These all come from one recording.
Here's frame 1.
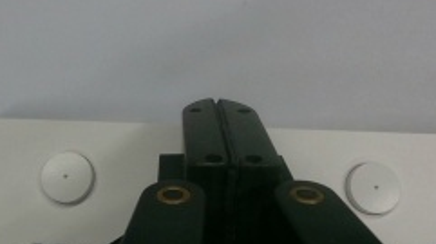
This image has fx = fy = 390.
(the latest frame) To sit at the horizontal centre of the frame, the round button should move right.
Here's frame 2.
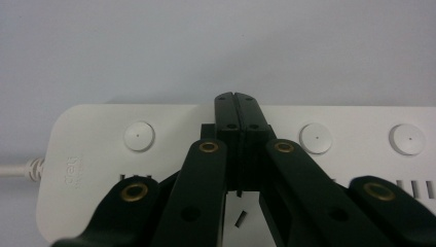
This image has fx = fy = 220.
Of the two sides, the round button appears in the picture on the right.
